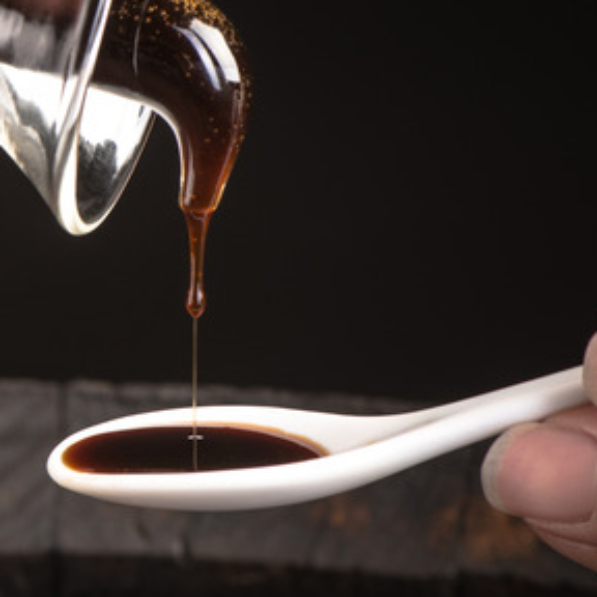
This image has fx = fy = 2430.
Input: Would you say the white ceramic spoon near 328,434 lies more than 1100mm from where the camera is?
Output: no
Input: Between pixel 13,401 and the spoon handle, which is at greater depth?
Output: I'd go with pixel 13,401.
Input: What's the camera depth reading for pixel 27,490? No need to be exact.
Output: I'd say 538mm.
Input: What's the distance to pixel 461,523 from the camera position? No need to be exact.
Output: It's 518mm away.
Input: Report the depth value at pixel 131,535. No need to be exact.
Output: I'd say 529mm.
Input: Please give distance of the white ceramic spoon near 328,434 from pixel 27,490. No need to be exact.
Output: Close to 90mm.
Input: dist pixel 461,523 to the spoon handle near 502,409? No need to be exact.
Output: Approximately 86mm.
